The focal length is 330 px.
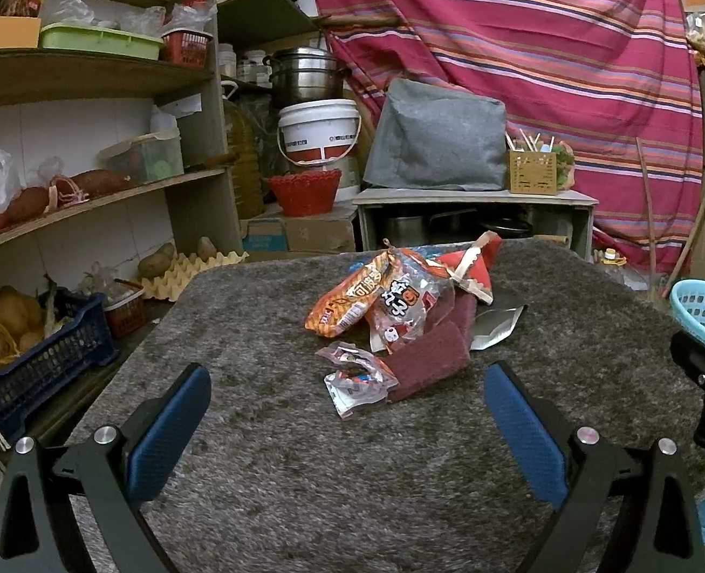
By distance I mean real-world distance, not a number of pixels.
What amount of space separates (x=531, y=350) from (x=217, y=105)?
94.2 cm

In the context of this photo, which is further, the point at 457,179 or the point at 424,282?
the point at 457,179

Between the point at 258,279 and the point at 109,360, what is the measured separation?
0.339m

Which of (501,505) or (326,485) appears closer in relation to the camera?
(501,505)

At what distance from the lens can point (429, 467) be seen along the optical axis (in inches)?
8.15

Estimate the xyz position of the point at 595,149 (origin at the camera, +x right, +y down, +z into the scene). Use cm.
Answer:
(102.6, -55.7, 103.3)

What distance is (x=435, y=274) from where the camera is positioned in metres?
0.326

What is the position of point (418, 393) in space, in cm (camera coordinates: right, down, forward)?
(5.9, 9.6, 28.4)

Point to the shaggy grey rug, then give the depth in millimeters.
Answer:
[291,495], 196 millimeters

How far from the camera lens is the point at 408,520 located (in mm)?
170

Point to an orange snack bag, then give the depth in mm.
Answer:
(345, 303), 355 mm

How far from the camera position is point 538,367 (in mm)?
283

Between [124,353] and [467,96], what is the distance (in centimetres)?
112.9

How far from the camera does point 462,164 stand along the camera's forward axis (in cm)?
93.4

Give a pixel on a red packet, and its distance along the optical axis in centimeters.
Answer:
(474, 266), 31.5 centimeters

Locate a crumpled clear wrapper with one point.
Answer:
(356, 379)

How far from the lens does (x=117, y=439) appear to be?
62 millimetres

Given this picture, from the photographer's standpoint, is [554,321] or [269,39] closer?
[554,321]

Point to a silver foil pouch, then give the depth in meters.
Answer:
(495,325), 0.334 meters

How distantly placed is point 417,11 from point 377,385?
136.8 centimetres

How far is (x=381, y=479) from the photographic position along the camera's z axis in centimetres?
20.3

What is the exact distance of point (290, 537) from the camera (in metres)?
0.164
